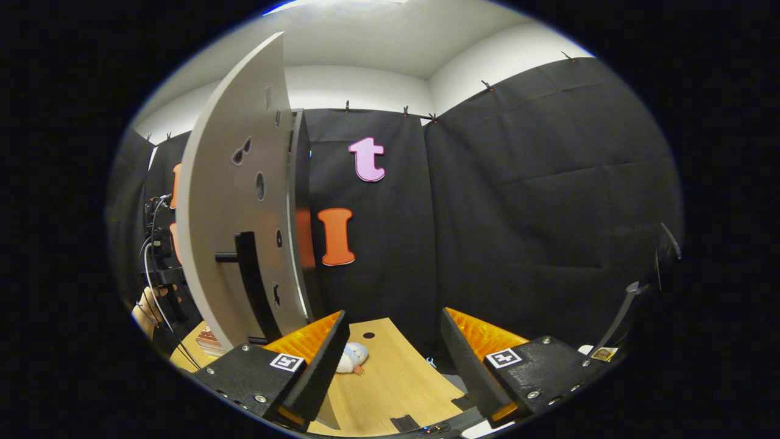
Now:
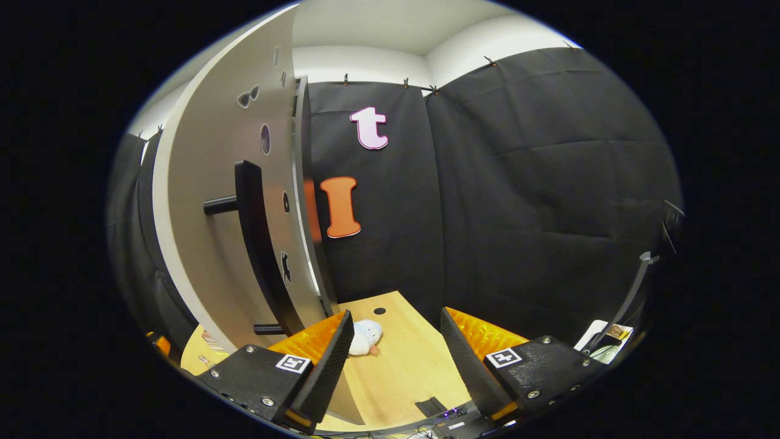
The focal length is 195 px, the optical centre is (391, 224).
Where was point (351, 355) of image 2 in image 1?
[337, 371]
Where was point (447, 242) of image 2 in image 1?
[440, 273]
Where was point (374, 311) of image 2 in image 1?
[363, 335]
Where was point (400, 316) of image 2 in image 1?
[387, 341]
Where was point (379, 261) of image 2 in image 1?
[371, 289]
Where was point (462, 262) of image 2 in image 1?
[454, 293]
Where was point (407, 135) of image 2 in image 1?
[404, 167]
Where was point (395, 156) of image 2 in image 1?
[391, 188]
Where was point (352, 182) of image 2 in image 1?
[348, 213]
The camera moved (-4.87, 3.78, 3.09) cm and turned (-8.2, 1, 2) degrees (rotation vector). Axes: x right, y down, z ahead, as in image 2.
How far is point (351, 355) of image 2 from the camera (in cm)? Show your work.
Match in image 1: (337, 371)
Lens distortion: too large to triangulate
Depth ≈ 52.0 cm
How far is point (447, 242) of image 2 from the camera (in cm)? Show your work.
Match in image 1: (440, 273)
Lens distortion: too large to triangulate
Depth ≈ 109.7 cm
